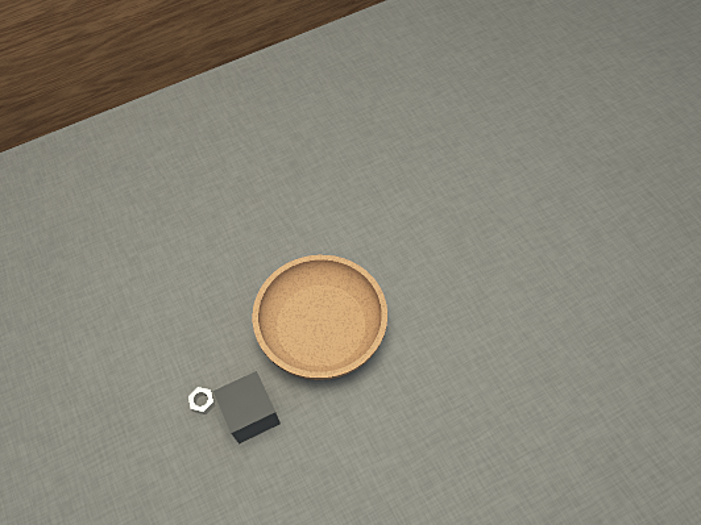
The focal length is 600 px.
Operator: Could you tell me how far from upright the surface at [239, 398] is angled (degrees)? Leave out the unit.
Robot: 90
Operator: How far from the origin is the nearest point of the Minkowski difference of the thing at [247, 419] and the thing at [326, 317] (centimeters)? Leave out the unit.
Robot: 1.3
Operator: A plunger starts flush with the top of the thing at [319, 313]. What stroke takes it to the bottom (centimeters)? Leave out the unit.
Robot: 2.0
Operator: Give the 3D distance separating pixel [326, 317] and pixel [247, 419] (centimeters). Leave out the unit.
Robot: 10.0
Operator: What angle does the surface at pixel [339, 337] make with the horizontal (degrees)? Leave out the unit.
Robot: 0
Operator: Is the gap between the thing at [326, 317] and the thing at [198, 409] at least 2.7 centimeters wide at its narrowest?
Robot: yes
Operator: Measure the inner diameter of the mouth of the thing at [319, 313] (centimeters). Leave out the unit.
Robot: 8.7
